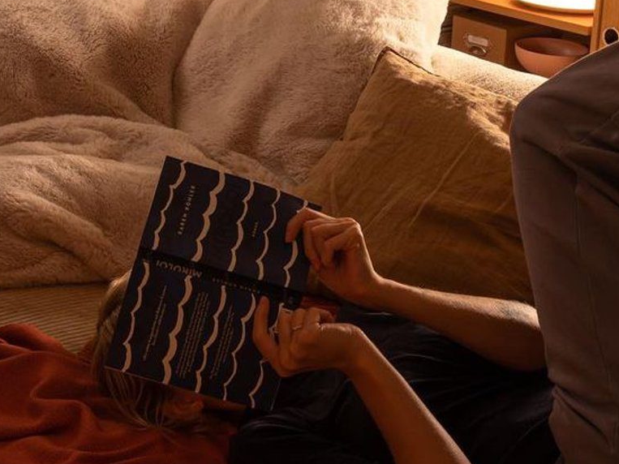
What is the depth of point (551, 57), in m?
3.189
